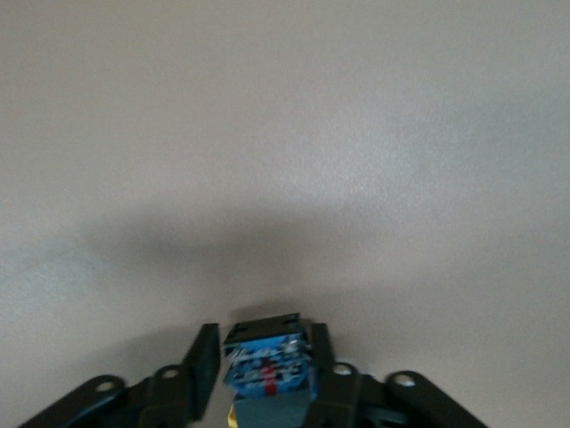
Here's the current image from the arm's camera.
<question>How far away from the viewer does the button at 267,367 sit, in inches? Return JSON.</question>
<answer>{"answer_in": 5.5}</answer>
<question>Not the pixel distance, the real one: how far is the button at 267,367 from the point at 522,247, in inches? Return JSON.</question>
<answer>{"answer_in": 5.1}</answer>
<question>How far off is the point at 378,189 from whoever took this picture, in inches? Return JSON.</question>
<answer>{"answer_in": 6.3}</answer>
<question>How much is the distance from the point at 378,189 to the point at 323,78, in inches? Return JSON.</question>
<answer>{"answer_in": 2.3}</answer>
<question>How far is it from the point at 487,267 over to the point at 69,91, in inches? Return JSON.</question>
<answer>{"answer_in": 8.5}</answer>
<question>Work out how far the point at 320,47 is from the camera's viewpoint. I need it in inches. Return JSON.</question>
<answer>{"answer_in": 6.3}</answer>
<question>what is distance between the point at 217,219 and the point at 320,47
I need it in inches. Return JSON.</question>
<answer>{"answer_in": 3.7}</answer>
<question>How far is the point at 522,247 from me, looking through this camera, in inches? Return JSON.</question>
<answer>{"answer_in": 6.3}</answer>
